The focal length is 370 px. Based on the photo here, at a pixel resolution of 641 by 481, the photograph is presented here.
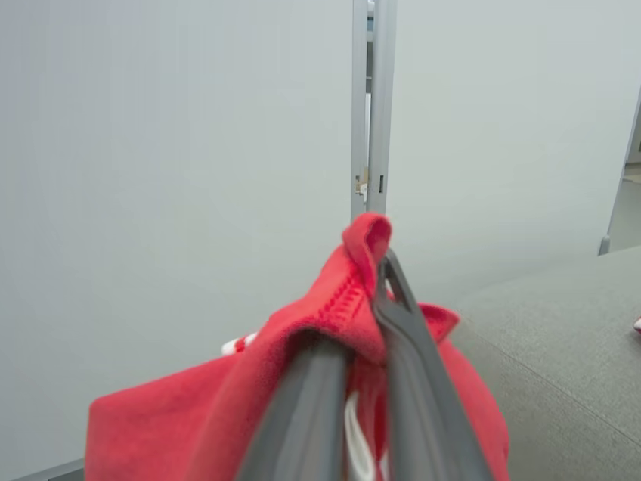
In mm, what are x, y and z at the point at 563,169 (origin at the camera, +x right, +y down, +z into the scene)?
(677, -200, 963)

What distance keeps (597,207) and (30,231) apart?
1.409 m

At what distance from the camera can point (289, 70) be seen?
58.6 centimetres

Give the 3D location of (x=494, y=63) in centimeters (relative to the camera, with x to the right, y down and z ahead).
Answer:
(37.3, -37.9, 75.0)

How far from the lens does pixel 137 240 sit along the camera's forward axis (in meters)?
0.564

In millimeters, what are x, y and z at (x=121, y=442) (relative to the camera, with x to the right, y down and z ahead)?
(-59, 60, 113)

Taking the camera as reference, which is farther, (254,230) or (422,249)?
(422,249)

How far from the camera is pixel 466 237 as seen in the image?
87.1 cm

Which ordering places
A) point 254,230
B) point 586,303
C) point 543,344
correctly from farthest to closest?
point 254,230, point 586,303, point 543,344

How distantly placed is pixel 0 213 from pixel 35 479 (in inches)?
16.87

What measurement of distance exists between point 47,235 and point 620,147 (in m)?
1.448

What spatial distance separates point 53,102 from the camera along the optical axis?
0.472 m

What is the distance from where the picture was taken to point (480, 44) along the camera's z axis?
721 millimetres

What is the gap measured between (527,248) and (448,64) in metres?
0.573

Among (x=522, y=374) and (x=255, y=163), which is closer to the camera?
(x=522, y=374)

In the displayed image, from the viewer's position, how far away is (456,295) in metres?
0.915

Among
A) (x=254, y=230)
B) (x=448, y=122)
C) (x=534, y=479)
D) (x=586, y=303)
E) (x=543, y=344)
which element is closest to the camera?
(x=534, y=479)

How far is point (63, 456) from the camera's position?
606mm

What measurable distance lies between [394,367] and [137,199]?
21.96 inches

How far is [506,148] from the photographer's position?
0.840m

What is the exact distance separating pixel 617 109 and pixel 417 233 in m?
0.789

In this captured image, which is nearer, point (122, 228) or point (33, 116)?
point (33, 116)

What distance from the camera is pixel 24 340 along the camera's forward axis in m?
0.536
